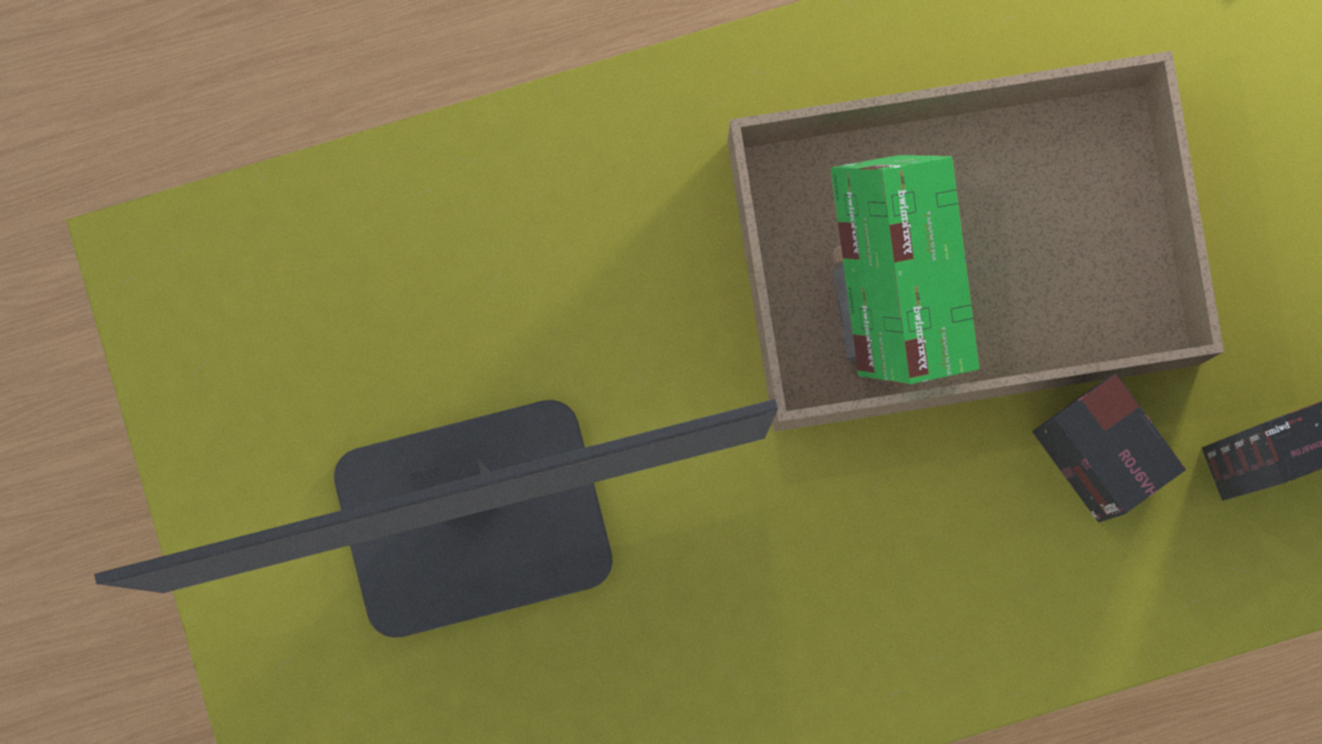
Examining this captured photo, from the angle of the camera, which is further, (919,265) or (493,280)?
(493,280)

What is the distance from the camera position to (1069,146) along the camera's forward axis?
2.853 m

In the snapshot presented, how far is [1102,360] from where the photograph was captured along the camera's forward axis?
2.836 metres

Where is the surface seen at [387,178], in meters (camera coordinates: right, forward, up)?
(-0.242, 2.854, 0.171)

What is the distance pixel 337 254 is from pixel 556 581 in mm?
348

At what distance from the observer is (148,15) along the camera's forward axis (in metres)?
3.542

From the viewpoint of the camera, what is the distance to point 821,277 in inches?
111.92

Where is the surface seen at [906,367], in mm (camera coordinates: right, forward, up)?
(204, 2671, 4)

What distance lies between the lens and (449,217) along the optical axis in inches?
112.24

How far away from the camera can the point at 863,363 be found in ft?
8.995

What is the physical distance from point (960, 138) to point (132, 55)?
109.6 centimetres

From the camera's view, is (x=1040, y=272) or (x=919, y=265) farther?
(x=1040, y=272)

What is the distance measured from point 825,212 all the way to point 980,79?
0.183 metres

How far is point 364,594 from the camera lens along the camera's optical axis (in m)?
2.811

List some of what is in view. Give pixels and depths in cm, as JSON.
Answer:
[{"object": "monitor", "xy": [472, 546], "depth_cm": 281.5}]

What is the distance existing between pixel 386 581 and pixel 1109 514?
0.627m

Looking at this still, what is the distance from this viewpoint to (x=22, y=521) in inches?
137.51
